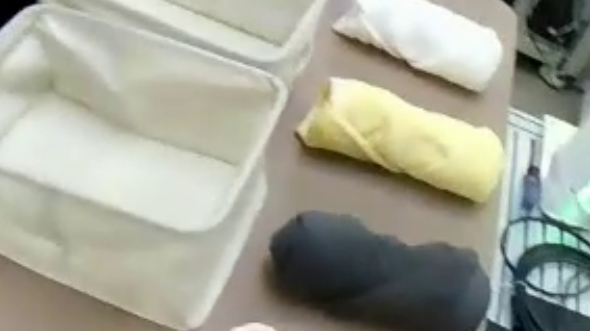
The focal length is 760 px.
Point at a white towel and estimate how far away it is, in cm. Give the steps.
Pixel: (413, 30)
Edges: (353, 2), (497, 68)
Size in the image = sqrt((497 - 353)^2 + (68 - 2)^2) = 158 px
Physical size ≈ 20.7 cm
Distance = focal length * physical size / size in the image = 760 * 20.7 / 158 = 99.6 cm
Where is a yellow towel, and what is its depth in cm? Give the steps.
Pixel: (359, 119)
Edges: (313, 107), (501, 169)
Size in the image = sqrt((501 - 313)^2 + (169 - 107)^2) = 198 px
Physical size ≈ 22.0 cm
Distance = focal length * physical size / size in the image = 760 * 22.0 / 198 = 84.4 cm
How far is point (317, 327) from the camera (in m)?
0.705
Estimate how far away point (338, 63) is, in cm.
94.3
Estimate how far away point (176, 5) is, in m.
0.909
